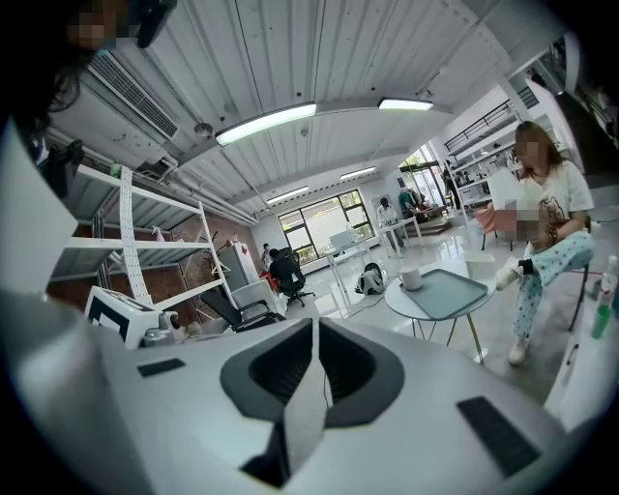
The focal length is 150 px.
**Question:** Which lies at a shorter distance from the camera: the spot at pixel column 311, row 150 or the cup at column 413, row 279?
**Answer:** The cup at column 413, row 279 is the nearer one.

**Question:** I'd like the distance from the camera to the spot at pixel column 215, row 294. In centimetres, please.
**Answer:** It's 121.9 centimetres away.

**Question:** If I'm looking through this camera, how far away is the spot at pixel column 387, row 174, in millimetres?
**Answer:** The camera is 4497 millimetres from the spot at pixel column 387, row 174.

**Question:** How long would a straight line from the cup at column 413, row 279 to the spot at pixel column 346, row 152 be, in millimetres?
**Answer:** They're about 3711 millimetres apart.

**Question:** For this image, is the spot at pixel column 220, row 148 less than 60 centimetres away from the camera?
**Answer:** nope

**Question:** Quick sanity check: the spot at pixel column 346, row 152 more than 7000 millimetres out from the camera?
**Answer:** nope

